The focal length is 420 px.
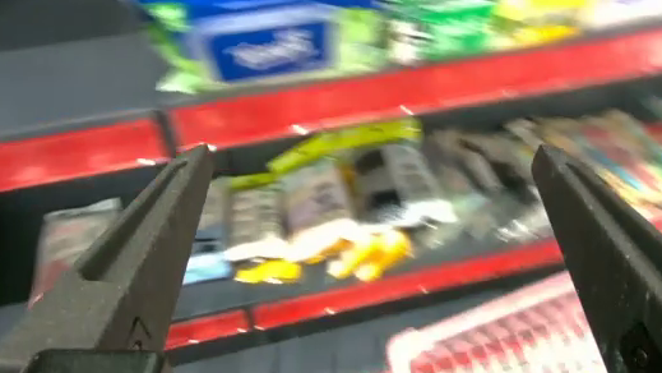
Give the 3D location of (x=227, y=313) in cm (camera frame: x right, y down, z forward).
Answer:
(-16.1, 19.8, 66.4)

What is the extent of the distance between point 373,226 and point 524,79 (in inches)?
12.84

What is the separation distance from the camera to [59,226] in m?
0.72

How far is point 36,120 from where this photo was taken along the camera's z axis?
339mm

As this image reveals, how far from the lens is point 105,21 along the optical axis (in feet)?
1.46

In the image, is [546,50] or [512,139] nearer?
[546,50]

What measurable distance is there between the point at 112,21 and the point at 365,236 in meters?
0.43

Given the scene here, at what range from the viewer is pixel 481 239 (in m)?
0.68

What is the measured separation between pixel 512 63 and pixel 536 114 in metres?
0.53

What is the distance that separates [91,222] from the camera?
28.47 inches

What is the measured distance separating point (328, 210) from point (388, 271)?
0.437 feet

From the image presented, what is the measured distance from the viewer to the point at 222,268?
672 mm

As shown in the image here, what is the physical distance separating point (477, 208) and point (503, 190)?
57 mm

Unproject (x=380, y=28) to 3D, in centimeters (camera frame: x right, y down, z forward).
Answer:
(3.8, -12.2, 32.1)

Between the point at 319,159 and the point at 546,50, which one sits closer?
the point at 546,50

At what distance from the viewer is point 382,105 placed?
0.36 meters

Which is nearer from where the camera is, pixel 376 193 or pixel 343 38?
pixel 343 38

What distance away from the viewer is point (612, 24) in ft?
1.26

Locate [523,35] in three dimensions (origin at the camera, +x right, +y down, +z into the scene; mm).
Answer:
(168, -132, 360)

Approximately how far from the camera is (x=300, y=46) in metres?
0.30

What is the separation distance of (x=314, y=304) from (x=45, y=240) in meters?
0.46
